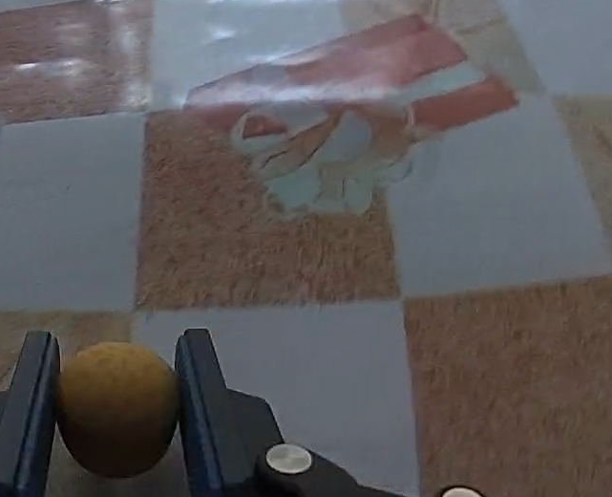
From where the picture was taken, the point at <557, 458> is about 0.128 m away.
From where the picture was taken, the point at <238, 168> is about 0.162 m away.
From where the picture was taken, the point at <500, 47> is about 0.193 m away.
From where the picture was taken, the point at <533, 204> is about 0.162 m away.
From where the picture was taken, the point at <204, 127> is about 0.168 m away.
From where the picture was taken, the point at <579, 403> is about 0.135 m away.
